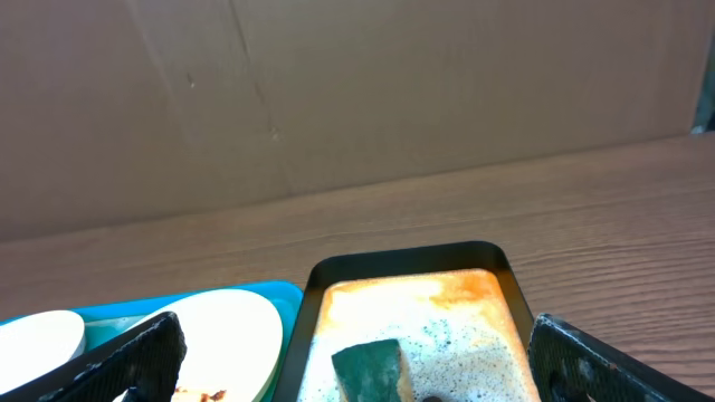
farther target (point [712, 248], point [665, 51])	point [665, 51]
